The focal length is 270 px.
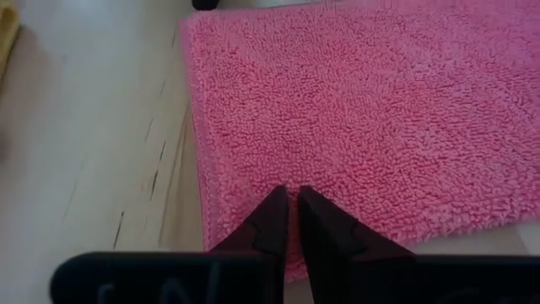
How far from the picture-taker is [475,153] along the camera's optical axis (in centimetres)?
12.0

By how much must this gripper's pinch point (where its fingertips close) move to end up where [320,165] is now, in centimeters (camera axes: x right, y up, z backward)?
(1.0, 1.5, -0.6)

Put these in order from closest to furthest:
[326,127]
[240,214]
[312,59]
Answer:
[240,214], [326,127], [312,59]

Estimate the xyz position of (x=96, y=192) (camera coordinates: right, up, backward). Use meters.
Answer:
(-0.069, -0.015, -0.106)

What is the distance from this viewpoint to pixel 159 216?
0.102 m

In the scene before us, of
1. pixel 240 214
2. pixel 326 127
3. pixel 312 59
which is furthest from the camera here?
pixel 312 59

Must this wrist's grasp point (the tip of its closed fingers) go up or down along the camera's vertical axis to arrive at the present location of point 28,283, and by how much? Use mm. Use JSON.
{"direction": "down", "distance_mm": 23}

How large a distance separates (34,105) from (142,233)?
86 mm

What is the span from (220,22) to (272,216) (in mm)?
127

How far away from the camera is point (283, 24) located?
15.9 cm

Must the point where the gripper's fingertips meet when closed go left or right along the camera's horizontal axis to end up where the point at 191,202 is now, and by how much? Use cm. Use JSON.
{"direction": "left", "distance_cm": 4.1}

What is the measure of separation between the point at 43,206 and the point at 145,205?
0.038 m

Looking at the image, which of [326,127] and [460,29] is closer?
[326,127]

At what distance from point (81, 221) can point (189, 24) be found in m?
0.116

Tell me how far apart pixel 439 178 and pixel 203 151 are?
100 millimetres

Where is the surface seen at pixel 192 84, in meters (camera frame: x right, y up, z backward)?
(-0.039, 0.035, -0.135)

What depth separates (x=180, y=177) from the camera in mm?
111

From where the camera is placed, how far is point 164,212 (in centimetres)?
10.3

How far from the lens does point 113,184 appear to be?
0.108m

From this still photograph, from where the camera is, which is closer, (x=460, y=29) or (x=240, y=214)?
(x=240, y=214)

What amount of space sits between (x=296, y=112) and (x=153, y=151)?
6.6 centimetres

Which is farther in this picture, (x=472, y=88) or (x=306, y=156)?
(x=472, y=88)

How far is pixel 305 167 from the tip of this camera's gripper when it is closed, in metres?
0.015

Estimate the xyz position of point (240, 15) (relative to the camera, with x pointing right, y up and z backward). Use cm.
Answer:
(-1.9, 8.2, -16.1)

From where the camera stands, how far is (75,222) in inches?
3.93

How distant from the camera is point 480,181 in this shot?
113 millimetres

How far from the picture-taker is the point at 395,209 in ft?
0.349
